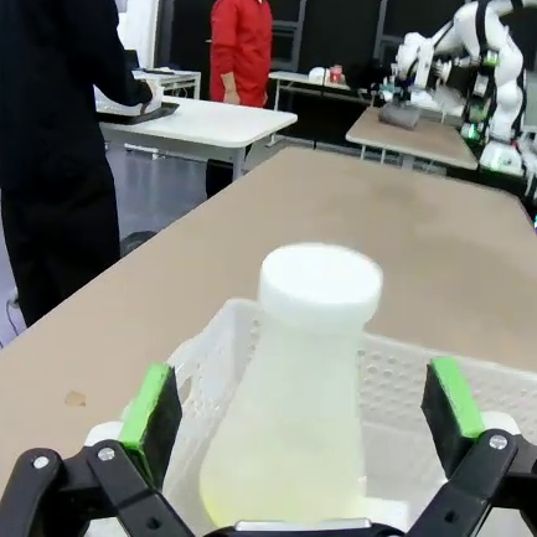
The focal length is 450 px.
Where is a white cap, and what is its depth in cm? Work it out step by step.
Position in the image: (315, 285)
Edges: (261, 278), (380, 295)
Size in the image = sqrt((380 - 261)^2 + (295 - 278)^2) = 120 px
Actual size: about 4.8 cm
Distance = focal length * actual size / size in the image = 450 * 4.8 / 120 = 18.0 cm
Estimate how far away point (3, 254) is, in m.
2.124
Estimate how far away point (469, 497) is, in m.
0.077
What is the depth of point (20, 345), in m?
0.342
